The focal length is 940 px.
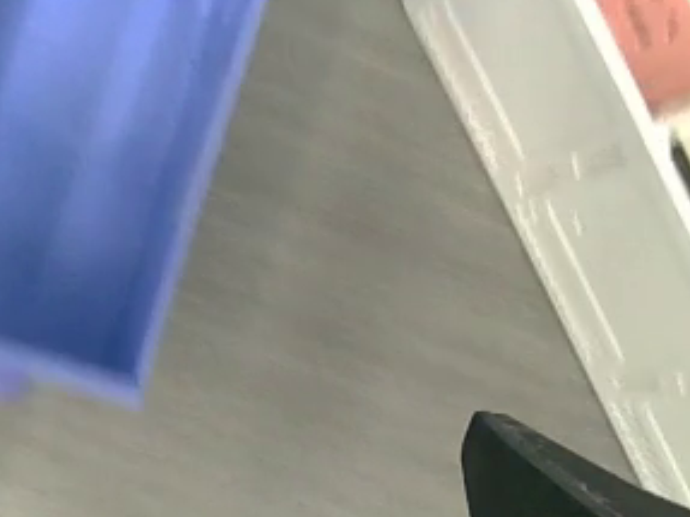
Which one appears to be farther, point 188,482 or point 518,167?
point 518,167

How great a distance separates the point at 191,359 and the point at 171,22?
0.388 ft

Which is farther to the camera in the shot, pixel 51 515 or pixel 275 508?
pixel 275 508

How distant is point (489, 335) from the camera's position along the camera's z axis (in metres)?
0.365

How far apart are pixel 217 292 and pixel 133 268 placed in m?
0.032

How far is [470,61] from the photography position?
34.3 cm

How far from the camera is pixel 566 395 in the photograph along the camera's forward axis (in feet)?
1.225

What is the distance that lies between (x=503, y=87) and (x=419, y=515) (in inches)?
6.12

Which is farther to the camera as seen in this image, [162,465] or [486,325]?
[486,325]

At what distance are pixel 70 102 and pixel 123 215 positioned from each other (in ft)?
0.139

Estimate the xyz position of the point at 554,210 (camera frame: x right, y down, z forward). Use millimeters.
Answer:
(71, -16, 343)

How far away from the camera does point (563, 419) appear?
1.221ft

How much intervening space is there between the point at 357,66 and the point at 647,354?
5.68 inches

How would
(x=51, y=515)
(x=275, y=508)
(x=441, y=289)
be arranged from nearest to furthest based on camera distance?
(x=51, y=515) → (x=275, y=508) → (x=441, y=289)

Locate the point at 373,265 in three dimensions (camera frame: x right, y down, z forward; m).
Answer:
(0.010, 0.003, 0.352)

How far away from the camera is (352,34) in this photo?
357 millimetres

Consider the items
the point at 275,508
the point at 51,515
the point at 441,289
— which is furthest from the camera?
the point at 441,289

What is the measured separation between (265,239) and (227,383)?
5.3cm

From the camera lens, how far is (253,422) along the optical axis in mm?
332

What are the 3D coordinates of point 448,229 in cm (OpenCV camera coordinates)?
(3.8, -1.0, 36.3)

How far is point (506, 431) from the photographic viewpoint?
13.4 cm

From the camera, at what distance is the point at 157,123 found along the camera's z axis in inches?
12.76

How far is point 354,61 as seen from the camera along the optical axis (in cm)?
35.6
